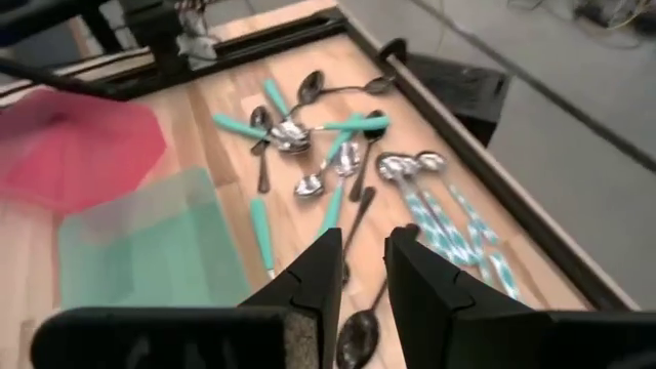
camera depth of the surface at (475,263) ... 40.8 cm
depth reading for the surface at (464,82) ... 101.6 cm
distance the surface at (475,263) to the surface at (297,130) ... 33.2 cm
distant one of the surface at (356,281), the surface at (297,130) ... the surface at (297,130)
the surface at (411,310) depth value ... 8.4 cm
